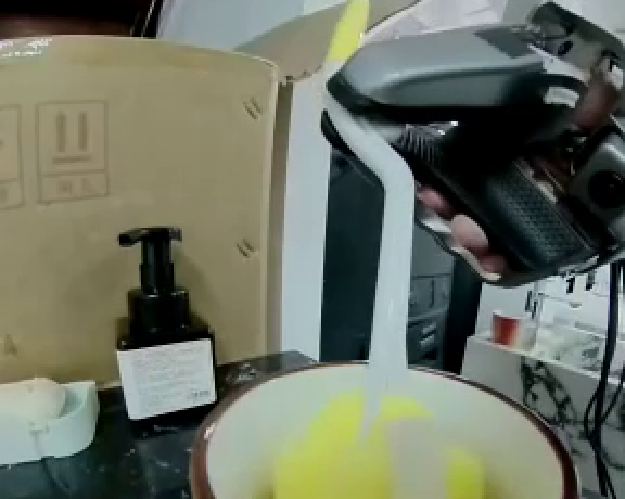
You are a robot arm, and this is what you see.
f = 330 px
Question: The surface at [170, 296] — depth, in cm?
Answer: Maybe 22.9 cm.

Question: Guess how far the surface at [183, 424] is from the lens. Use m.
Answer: The camera is 0.210 m from the surface at [183, 424].

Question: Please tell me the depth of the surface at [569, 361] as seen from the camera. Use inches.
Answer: 28.0 in from the camera.

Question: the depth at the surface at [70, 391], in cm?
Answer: 21.7 cm from the camera.

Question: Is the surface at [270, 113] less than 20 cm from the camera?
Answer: No

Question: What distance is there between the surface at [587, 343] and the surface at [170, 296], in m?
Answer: 1.004 m or so.

